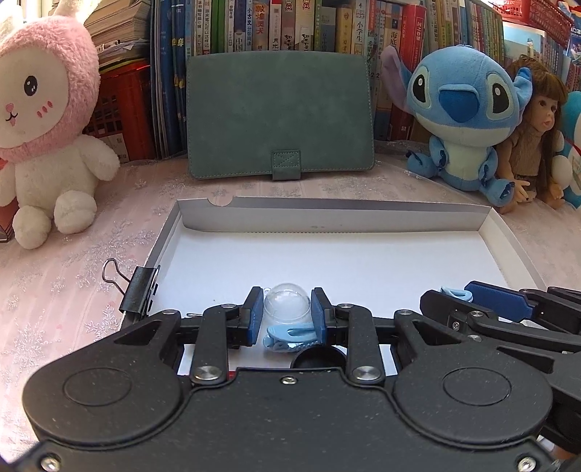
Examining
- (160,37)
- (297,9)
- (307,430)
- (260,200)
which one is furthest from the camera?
(297,9)

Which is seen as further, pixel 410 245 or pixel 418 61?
pixel 418 61

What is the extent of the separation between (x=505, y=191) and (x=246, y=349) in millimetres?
330

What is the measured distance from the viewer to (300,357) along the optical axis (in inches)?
5.23

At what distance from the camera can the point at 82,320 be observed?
15.1cm

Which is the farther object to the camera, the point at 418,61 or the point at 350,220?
the point at 418,61

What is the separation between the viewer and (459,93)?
21.8 cm

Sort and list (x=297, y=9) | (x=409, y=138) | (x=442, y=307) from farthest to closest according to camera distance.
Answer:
1. (x=409, y=138)
2. (x=297, y=9)
3. (x=442, y=307)

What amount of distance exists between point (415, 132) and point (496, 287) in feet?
0.972

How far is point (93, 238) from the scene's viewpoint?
21.4 cm

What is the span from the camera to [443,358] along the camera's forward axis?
59 millimetres

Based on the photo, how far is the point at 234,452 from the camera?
1.42 inches

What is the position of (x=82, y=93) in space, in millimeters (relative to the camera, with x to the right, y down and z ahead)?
(-195, -128, 176)

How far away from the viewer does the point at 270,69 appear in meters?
0.271

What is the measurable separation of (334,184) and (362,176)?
0.043 metres

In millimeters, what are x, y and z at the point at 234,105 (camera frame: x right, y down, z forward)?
(-60, -136, 275)

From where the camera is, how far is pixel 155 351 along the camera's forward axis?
0.211 feet

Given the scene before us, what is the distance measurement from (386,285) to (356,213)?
6.6 centimetres

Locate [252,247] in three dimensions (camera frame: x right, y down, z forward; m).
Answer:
(-0.029, 0.015, 0.216)

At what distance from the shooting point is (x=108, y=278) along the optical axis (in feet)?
0.597

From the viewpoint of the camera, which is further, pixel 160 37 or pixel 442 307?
pixel 160 37

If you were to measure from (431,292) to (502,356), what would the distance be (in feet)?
0.324

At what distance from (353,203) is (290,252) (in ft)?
0.217
